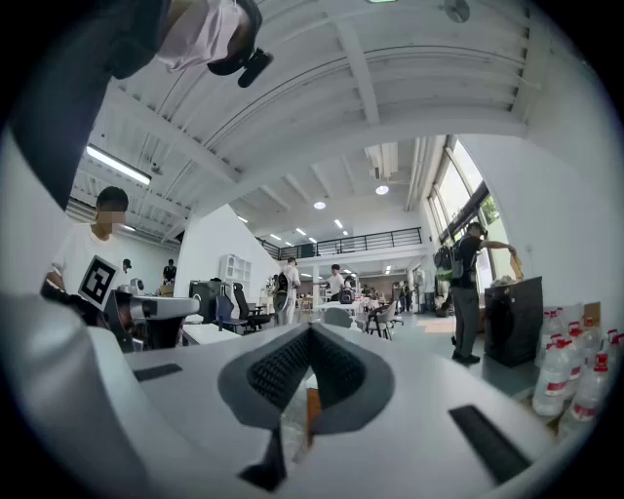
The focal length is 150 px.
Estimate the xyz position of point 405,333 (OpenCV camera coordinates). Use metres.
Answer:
(2.004, 1.854, 2.680)

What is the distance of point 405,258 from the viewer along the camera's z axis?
6.207m

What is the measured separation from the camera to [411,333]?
2.595 meters

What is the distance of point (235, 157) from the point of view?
1678 millimetres

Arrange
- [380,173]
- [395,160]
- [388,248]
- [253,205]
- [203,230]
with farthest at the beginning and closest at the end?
[253,205] → [388,248] → [380,173] → [395,160] → [203,230]

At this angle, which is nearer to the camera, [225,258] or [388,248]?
[225,258]

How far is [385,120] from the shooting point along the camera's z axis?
3.555ft

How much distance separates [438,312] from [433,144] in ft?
16.487

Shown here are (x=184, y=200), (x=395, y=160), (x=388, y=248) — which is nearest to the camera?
(x=184, y=200)

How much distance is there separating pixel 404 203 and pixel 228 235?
771.2cm

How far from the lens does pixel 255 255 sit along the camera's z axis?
16.958ft

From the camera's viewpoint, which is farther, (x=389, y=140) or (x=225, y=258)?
(x=225, y=258)

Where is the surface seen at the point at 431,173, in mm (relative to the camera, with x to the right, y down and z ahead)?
(4046, -2618, 3945)

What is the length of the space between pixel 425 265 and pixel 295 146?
274.11 inches

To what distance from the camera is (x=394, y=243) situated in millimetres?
6340

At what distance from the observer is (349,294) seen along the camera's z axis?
2396 millimetres

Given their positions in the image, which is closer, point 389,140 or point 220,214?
point 389,140

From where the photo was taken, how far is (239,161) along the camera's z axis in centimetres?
175.4

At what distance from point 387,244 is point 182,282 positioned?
289.53 inches

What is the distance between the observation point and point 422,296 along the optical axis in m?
5.134

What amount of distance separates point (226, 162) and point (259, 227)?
713.1 cm

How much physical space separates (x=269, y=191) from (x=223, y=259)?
4363 millimetres

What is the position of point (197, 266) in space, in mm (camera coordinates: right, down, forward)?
(-2642, 382, 2815)
